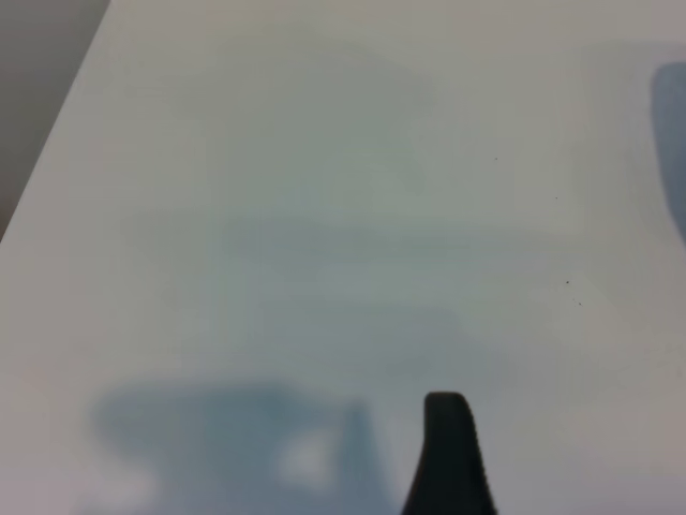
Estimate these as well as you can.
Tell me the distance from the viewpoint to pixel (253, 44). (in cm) 44.5 cm
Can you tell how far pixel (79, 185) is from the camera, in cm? 36.9 cm
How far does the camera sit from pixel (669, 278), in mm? 351 mm
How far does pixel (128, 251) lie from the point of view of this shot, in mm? 345 mm
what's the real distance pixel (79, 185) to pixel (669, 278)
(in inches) 15.1 in
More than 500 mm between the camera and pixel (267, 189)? Nope
